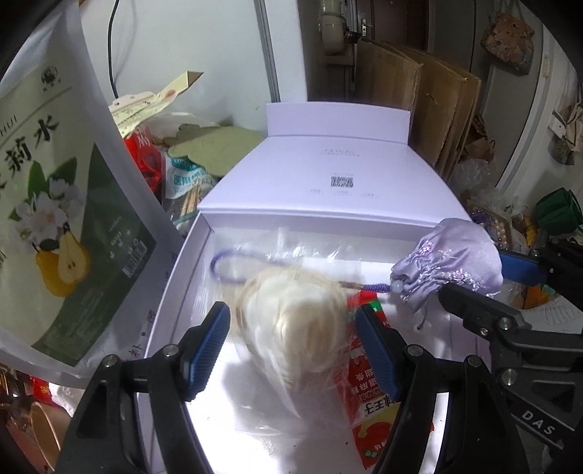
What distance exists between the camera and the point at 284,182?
0.183m

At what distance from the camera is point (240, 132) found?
31.7cm

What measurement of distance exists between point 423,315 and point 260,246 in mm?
145

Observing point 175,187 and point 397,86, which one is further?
point 397,86

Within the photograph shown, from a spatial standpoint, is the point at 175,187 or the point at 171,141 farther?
the point at 171,141

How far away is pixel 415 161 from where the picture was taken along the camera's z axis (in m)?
0.229

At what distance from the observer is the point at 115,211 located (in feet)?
0.355

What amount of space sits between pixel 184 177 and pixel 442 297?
25.4 centimetres

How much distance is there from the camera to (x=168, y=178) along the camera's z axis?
0.200 m

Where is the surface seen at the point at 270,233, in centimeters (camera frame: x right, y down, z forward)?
(-1.5, -1.0, 17.4)

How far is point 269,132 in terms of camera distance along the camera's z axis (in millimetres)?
320

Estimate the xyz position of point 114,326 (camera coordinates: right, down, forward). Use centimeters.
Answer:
(-12.9, 5.9, 11.9)

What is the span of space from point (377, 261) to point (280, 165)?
5.17 inches

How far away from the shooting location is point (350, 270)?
7.24 inches

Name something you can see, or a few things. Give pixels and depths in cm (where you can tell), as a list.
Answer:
- purple cord (233, 268)
- green-and-white pear pouch (62, 226)
- lid (328, 179): 18.3 cm
- red packet (368, 394): 12.0 cm
- open white box (171, 288): 13.5 cm

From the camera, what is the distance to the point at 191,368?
0.065 meters

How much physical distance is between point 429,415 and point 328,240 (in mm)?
140

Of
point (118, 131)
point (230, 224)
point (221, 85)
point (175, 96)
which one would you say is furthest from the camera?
point (221, 85)
